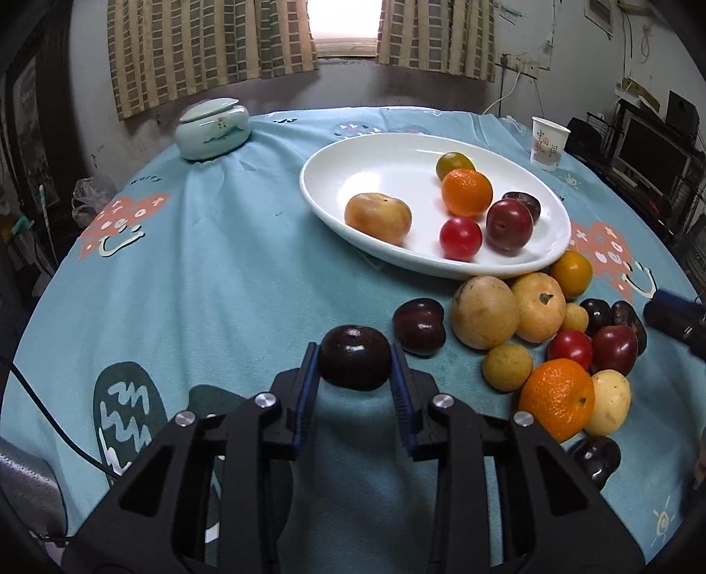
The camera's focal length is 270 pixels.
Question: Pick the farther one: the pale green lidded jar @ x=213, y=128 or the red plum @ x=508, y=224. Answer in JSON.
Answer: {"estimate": "pale green lidded jar"}

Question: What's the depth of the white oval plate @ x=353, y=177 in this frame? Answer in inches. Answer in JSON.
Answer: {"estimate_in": 10.7}

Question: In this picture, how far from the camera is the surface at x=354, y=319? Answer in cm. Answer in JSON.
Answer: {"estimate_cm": 16.0}

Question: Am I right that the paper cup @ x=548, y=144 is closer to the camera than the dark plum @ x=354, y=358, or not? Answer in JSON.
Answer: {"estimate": false}

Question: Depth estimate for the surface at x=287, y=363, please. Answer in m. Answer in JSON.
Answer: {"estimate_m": 0.139}

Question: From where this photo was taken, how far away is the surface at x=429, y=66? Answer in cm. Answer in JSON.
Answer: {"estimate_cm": 68.7}

